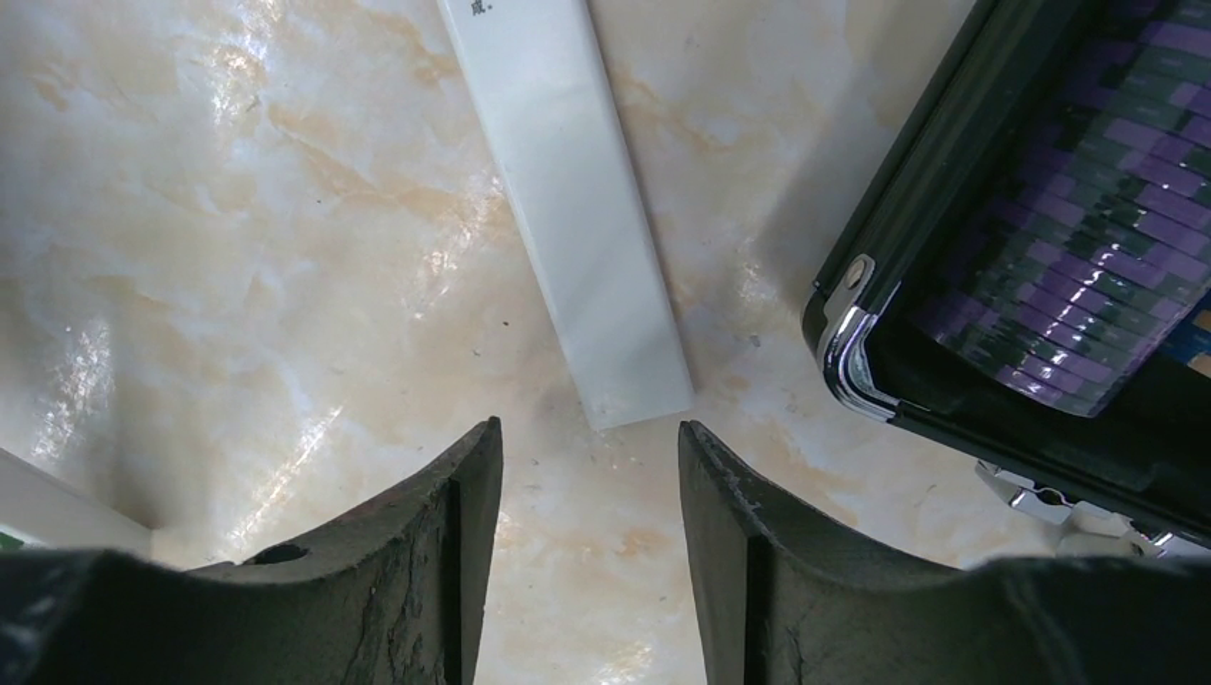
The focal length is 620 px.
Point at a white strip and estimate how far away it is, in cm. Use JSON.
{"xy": [523, 39], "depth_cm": 12.7}
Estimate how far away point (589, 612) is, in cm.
19.8
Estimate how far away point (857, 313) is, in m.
0.113
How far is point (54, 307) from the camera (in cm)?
16.1
